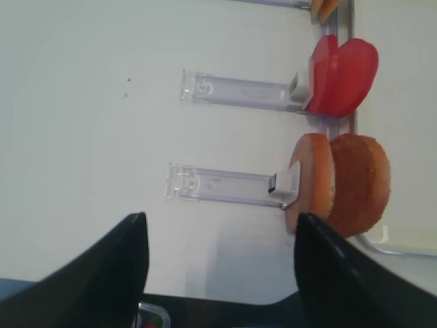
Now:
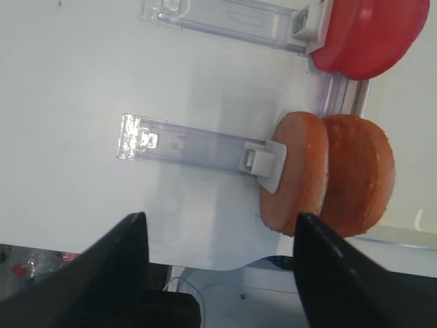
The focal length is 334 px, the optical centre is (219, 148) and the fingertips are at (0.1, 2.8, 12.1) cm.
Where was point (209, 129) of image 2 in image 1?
[237, 171]
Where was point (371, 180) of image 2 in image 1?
[370, 166]
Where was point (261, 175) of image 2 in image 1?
[284, 192]
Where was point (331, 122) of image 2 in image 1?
[332, 144]
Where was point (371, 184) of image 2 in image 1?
[371, 169]
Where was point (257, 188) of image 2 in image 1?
[283, 216]
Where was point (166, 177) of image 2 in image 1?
[206, 213]
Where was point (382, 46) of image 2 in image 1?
[353, 85]
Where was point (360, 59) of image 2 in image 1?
[339, 98]
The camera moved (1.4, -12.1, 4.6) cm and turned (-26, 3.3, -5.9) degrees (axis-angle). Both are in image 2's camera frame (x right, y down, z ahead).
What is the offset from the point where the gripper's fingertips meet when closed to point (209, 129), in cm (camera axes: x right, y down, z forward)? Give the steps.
Same point in image 1: (237, 171)
Lens distortion: small
Corrected for the turn = (237, 171) rotated by (26, -3.3, 5.9) degrees = (224, 14)
Disparity in y = 14 - 129 = -115 px
Pixels from centre = 14 - 148 = -134 px
Depth = (focal length × move down - pixels from centre × move ahead) / disparity = (334 × (-12.1) - (-134) × 4.6) / (-115) = (-4041.4 - (-616.4)) / (-115) = -3425 / (-115) = 29.8 cm
Right of the camera = (x - centre x) × depth / focal length = (209 - 219) × 29.8 / 334 = -0.9 cm
Down from the camera = (y - centre y) × depth / focal length = (129 - 148) × 29.8 / 334 = -1.7 cm
From the fingertips = (right, down, depth) - fingertips = (-0.9, -1.7, 29.8) - (0.1, 2.8, 12.1) = (-1.0, -4.5, 17.7) cm
Is that point where the fingertips would close? no
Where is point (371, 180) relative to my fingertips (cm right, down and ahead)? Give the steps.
Same point in image 1: (370, 166)
Lens distortion: small
Corrected for the turn = (370, 166) rotated by (26, -3.3, 5.9) degrees = (362, 25)
Disparity in y = 25 - 180 = -155 px
Pixels from centre = 25 - 148 = -123 px
Depth = (focal length × move down - pixels from centre × move ahead) / disparity = (334 × (-12.1) - (-123) × 4.6) / (-155) = (-4041.4 - (-565.8)) / (-155) = -3475.6 / (-155) = 22.4 cm
Right of the camera = (x - centre x) × depth / focal length = (371 - 219) × 22.4 / 334 = 10.2 cm
Down from the camera = (y - centre y) × depth / focal length = (180 - 148) × 22.4 / 334 = 2.1 cm
From the fingertips = (right, down, depth) - fingertips = (10.2, 2.1, 22.4) - (0.1, 2.8, 12.1) = (10.1, -0.7, 10.3) cm
Is that point where the fingertips would close? no
